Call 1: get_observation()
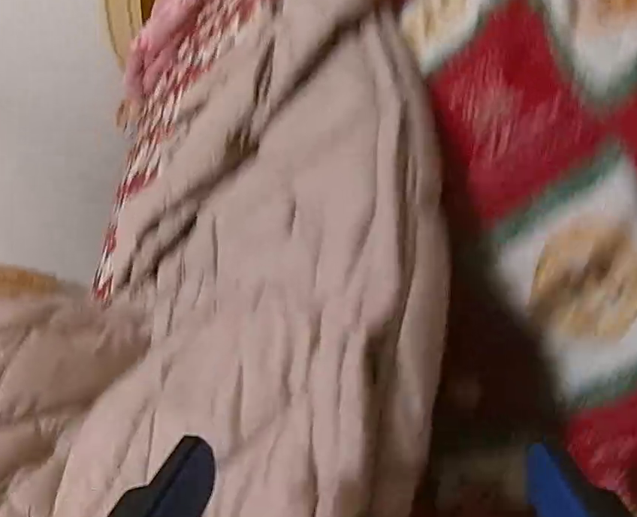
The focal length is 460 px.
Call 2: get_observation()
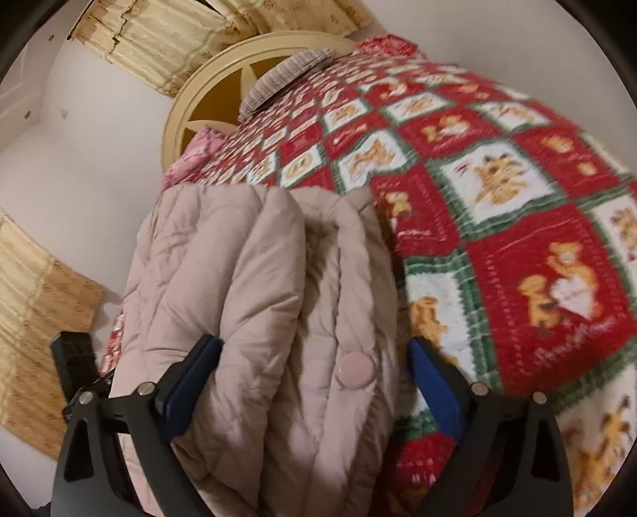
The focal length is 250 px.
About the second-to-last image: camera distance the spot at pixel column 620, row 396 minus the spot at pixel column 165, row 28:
-136cm
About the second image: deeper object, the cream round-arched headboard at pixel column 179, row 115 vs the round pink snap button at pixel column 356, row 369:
the cream round-arched headboard
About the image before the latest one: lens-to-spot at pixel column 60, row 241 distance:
208cm
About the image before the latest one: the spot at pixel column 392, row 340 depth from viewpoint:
14cm
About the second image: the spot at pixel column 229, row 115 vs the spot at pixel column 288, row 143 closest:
the spot at pixel column 288, row 143
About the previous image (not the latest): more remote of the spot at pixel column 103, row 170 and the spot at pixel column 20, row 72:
the spot at pixel column 103, row 170
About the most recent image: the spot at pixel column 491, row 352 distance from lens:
8cm
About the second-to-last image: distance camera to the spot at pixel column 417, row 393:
14cm
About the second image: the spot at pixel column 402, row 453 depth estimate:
8cm
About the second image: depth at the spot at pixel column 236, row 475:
7cm
